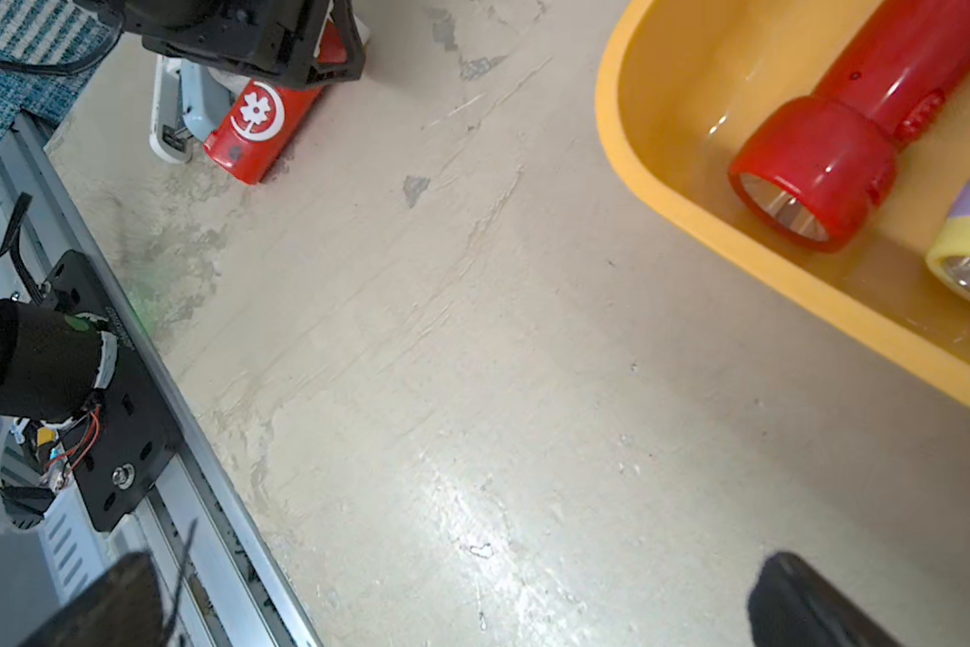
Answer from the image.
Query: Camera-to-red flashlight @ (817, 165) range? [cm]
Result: 20.4
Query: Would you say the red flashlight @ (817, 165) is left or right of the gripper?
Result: right
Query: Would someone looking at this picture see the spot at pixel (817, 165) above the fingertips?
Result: yes
